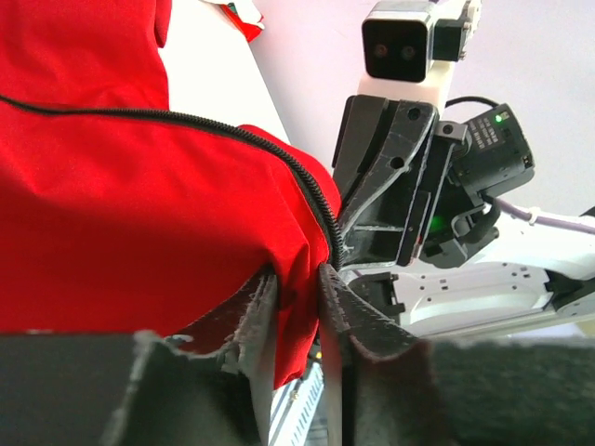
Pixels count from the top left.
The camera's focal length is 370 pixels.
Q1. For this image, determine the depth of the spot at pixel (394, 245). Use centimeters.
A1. 23.3 centimeters

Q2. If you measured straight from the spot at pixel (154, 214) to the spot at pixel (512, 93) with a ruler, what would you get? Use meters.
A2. 0.721 meters

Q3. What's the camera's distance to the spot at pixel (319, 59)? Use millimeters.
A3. 755 millimeters

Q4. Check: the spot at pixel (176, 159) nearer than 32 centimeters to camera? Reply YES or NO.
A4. YES

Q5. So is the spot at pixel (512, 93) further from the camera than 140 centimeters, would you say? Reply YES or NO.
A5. NO

